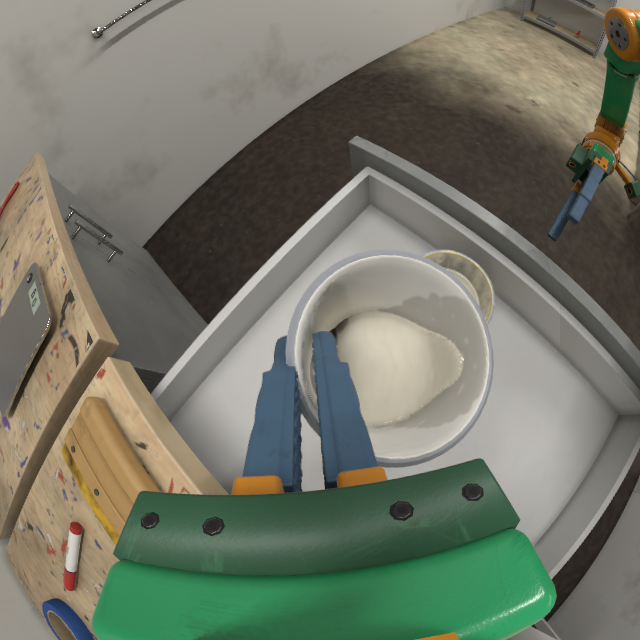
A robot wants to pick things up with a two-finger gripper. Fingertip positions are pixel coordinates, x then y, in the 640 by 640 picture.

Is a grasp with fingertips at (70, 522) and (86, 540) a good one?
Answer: No

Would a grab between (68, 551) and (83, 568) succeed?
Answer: Yes

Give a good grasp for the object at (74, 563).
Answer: [[65, 526], [92, 563]]

